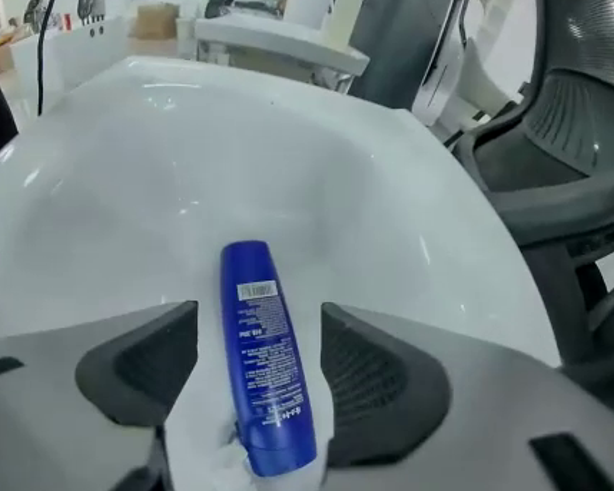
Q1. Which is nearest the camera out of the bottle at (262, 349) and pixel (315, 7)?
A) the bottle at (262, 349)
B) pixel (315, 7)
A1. A

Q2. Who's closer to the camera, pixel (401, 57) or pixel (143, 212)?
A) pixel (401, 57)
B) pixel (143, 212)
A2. B

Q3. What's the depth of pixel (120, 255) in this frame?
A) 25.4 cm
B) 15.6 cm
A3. B

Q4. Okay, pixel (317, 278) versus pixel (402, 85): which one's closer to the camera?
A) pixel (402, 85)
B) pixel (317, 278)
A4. B

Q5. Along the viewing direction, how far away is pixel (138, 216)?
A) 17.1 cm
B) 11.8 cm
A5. A

